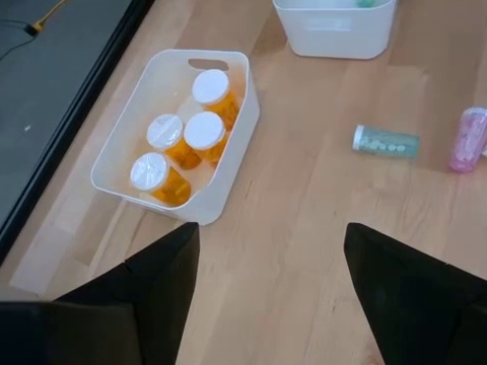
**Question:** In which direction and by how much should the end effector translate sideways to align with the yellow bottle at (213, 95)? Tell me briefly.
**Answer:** 1.6 inches to the left, more or less.

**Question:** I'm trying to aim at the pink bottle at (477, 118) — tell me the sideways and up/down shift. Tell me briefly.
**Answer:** About 8.9 inches to the right and 0.3 inches up.

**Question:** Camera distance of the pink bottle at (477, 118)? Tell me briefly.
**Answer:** 12.7 inches.

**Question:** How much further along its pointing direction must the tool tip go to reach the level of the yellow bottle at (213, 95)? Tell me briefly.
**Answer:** About 11.6 inches.

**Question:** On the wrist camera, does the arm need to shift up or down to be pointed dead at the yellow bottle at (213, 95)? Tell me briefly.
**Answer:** It has to go up to point at the yellow bottle at (213, 95).

